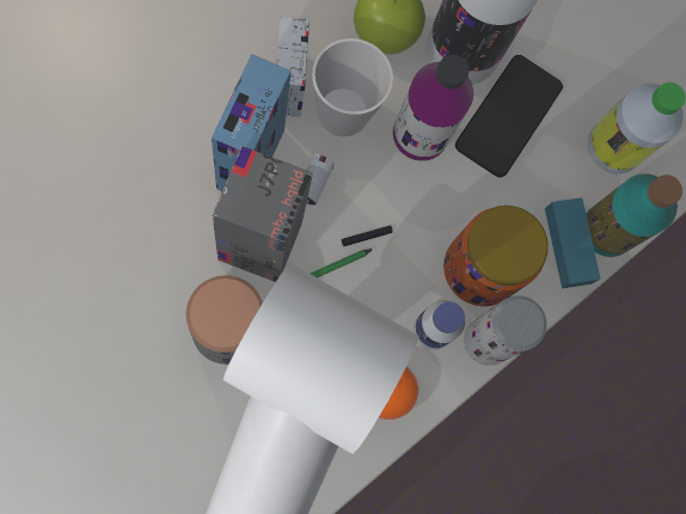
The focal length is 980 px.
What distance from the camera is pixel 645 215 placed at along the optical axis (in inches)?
38.21

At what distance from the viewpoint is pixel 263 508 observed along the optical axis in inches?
18.22

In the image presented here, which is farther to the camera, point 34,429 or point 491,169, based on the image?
point 491,169

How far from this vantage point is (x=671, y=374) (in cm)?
184.0

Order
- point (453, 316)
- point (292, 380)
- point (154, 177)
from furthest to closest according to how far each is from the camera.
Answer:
point (154, 177), point (453, 316), point (292, 380)

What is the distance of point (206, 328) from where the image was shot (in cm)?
92.3

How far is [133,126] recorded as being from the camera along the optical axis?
3.522 feet

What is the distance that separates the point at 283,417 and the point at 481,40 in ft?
2.177

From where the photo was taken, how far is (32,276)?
1027 millimetres

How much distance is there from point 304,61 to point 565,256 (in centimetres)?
35.0

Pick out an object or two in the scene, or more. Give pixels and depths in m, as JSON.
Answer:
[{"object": "box", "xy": [259, 213], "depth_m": 0.872}, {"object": "bottle", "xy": [433, 108], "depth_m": 0.964}]

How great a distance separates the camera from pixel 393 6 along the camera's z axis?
3.459ft

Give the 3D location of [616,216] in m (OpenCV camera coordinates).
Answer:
(0.281, -0.041, 1.001)

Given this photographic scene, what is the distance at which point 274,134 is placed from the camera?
3.309ft

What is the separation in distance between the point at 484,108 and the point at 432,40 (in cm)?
9.8

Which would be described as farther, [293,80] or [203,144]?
[203,144]

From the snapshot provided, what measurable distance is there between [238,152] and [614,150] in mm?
422

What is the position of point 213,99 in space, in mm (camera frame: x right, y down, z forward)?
(-144, -175, 1089)
